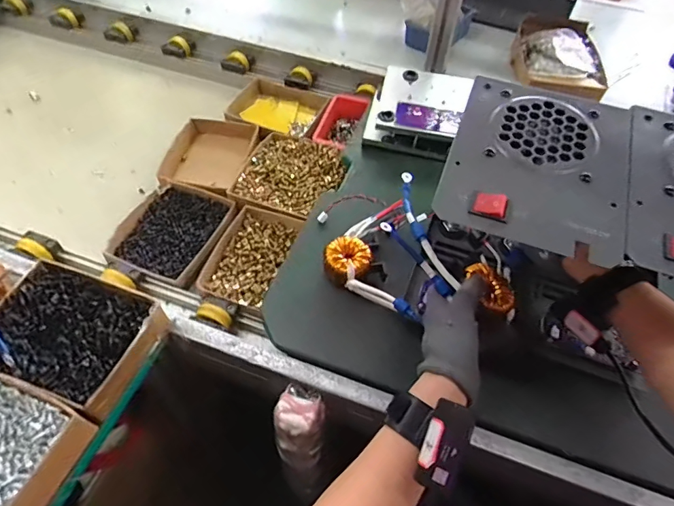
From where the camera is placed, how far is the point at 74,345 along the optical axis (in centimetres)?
49.9

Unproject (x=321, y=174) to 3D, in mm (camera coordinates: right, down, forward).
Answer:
(-26, -134, 742)

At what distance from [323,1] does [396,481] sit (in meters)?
1.019

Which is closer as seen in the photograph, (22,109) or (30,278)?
(30,278)

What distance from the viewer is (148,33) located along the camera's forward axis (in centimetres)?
96.0

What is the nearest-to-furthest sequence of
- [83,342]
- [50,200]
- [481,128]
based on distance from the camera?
[481,128] → [83,342] → [50,200]

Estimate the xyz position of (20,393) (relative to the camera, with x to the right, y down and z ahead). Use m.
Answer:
(-0.326, 0.145, 0.456)

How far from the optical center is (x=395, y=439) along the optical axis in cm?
39.2

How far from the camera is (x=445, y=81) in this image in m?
0.704

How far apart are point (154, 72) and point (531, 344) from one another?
35.24 inches

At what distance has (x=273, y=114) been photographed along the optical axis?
34.35 inches

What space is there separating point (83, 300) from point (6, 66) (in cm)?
75.1

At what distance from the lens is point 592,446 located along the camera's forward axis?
18.58 inches

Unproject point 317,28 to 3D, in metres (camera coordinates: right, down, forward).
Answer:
(-0.042, -0.500, 0.969)

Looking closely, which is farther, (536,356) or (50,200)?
(50,200)

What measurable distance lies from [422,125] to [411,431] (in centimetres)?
45.3

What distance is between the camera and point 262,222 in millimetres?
685

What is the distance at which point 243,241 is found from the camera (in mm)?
671

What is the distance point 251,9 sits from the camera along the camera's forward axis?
1.016m

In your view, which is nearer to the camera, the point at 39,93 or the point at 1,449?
the point at 1,449

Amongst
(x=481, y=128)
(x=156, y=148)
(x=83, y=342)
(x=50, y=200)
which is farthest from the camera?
(x=156, y=148)

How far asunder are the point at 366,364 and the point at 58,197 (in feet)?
1.999

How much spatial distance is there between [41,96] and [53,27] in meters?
0.207
